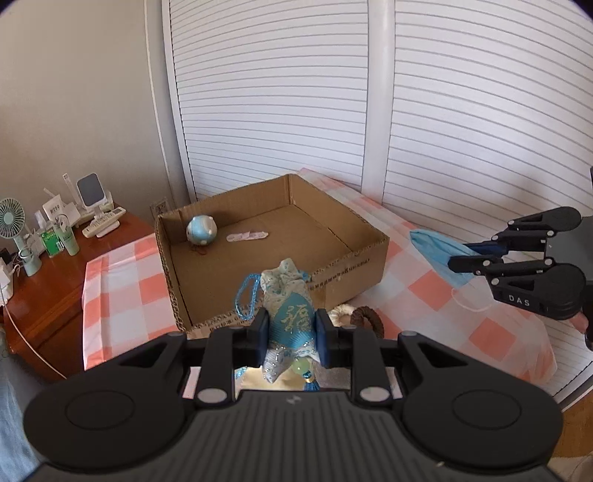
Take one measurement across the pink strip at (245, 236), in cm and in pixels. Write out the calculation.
Real size ≈ 7.0 cm
Opposite edges: (226, 238), (268, 234)
Apparent size = sqrt((268 - 226)^2 + (238 - 234)^2) = 42 px
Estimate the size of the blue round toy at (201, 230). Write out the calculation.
Real size ≈ 4.7 cm
Opposite edges: (198, 215), (204, 245)
Apparent size = sqrt((204 - 198)^2 + (245 - 215)^2) = 31 px
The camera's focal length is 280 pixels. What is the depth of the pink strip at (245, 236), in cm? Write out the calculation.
Depth = focal length * real size / apparent size = 280 * 7.0 / 42 = 46.7 cm
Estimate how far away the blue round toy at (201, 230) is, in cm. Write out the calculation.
Depth = focal length * real size / apparent size = 280 * 4.7 / 31 = 42.5 cm
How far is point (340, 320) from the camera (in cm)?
30.8
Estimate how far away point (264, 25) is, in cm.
50.0
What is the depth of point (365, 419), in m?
0.050
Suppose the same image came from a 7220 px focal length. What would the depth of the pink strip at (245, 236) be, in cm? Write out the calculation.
Depth = focal length * real size / apparent size = 7220 * 7.0 / 42 = 1203.3 cm
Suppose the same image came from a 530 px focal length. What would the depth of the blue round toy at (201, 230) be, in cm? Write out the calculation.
Depth = focal length * real size / apparent size = 530 * 4.7 / 31 = 80.4 cm
